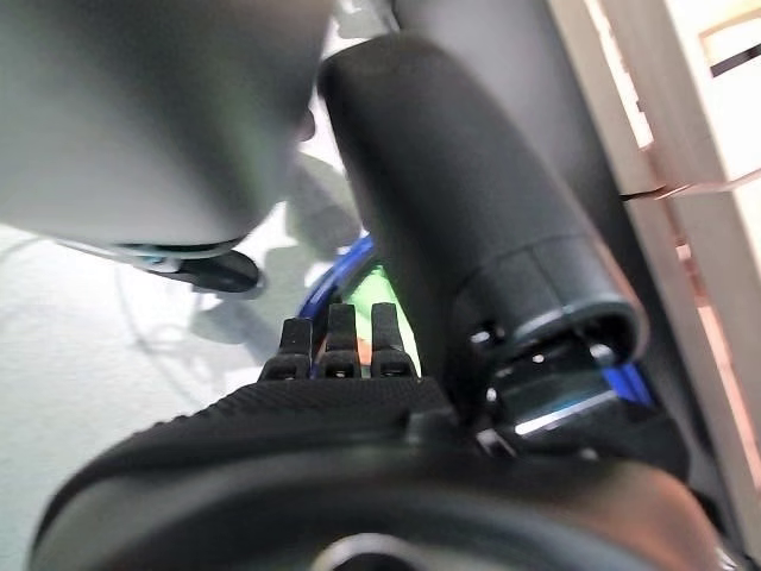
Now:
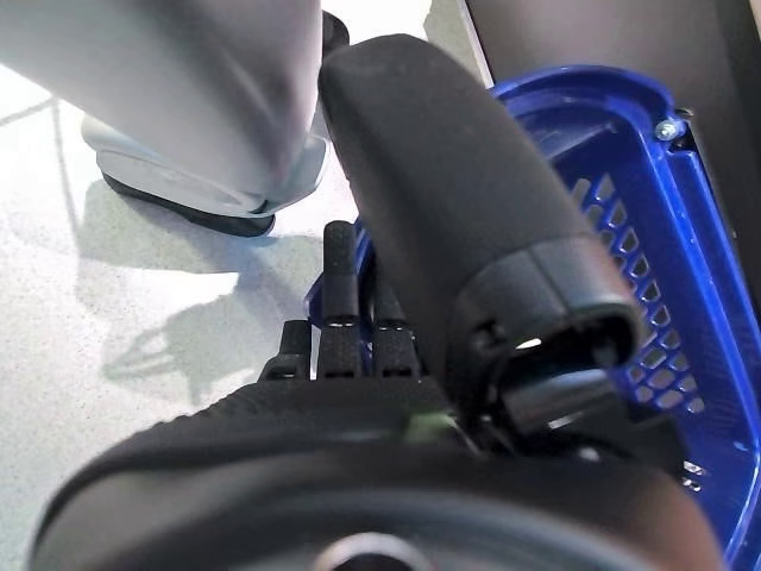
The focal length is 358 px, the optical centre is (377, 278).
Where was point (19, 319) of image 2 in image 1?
[62, 373]
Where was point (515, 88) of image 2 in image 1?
hidden
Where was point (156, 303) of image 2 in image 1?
[168, 353]
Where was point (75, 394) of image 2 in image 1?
[109, 430]
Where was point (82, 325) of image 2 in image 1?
[111, 374]
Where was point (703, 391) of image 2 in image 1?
hidden
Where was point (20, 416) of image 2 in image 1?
[67, 450]
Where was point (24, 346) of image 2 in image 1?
[67, 395]
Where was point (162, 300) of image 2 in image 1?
[172, 350]
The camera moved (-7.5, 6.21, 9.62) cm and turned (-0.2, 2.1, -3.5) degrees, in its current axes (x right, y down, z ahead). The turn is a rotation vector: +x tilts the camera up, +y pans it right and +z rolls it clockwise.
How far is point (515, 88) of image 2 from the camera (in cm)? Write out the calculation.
Match in image 1: hidden, so can't triangulate
Depth by eye ≈ 22.2 cm
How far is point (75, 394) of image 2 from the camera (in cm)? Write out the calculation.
Match in image 1: (109, 430)
Lens distortion: small
With the camera's turn undone = (109, 430) rotated by (0.2, -2.1, 3.5) degrees = (79, 415)
Shift in y = 415 − 394 = 21 px
Pixels from centre = 415 − 278 = 137 px
Depth = (focal length × move down − pixels from centre × move ahead) / shift = (358 × 6.21 − 137 × 9.62) / 21 = (2223.18 − 1317.94) / 21 = 905.24 / 21 = 43.1 cm
